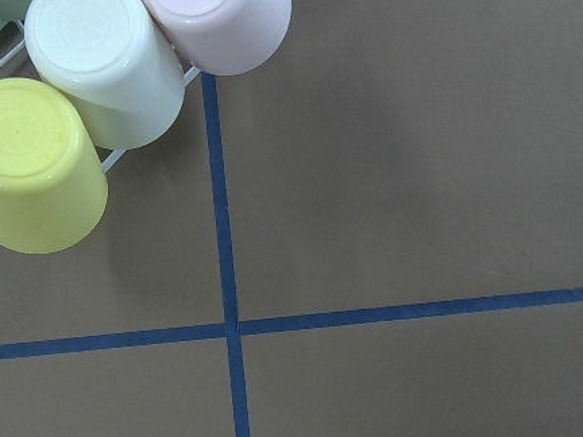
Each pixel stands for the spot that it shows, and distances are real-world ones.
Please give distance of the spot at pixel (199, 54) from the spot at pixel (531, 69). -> About 25.1 cm
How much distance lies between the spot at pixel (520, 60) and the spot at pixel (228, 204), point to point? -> About 22.9 cm
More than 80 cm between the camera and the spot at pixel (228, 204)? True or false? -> False
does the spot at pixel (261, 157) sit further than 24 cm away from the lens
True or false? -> True
